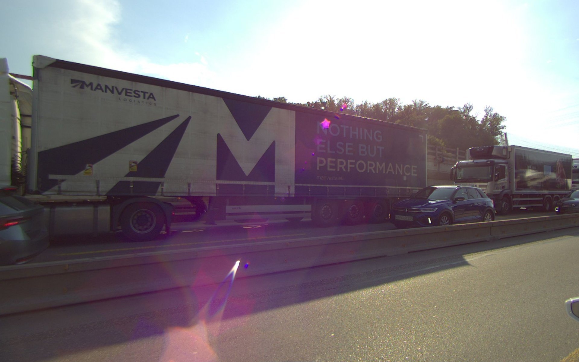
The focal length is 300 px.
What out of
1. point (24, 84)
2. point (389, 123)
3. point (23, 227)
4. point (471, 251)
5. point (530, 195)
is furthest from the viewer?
point (530, 195)

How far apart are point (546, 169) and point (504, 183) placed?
17.3ft

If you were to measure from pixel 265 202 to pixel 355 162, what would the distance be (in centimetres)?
376

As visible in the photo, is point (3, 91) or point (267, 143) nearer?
point (3, 91)

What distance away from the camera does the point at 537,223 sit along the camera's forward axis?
10354 mm

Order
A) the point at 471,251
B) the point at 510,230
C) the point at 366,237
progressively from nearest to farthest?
the point at 366,237
the point at 471,251
the point at 510,230

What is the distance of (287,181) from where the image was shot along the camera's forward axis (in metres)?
9.65

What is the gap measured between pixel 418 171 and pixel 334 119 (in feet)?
16.6

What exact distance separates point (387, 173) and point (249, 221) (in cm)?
587

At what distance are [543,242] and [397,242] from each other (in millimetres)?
4712

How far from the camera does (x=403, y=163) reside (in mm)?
12585

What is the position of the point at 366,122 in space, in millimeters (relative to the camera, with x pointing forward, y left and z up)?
(11512, -2912, 2280)

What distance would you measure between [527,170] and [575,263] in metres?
15.3

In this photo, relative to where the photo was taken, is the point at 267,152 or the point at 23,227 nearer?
the point at 23,227

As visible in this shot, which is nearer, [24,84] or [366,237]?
[366,237]

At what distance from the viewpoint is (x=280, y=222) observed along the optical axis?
1105 cm

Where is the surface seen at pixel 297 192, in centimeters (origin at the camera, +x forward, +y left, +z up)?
(982, -18, -28)

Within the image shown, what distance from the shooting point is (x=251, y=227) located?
9.54 metres

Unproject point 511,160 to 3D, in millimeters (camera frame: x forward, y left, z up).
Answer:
(16698, -12352, 1195)

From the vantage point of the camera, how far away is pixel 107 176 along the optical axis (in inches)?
277

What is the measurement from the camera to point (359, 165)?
11253mm

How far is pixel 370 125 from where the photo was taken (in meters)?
11.6

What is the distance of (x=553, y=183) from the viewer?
65.7 ft
